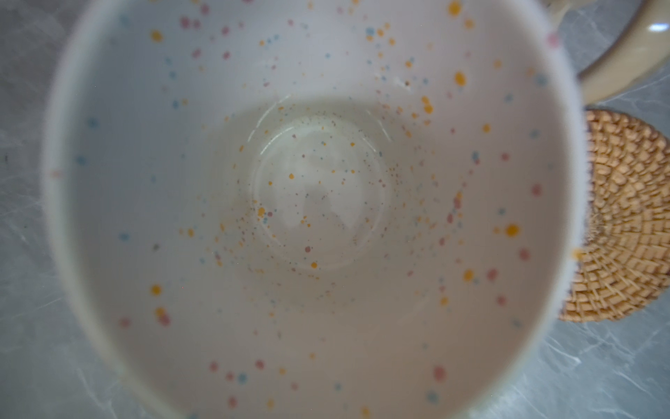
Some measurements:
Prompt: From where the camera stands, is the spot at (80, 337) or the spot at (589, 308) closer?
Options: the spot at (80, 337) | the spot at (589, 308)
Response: the spot at (589, 308)

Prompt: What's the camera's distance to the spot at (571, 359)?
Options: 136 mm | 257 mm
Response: 136 mm

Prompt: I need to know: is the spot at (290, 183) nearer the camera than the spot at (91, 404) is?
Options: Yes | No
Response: Yes

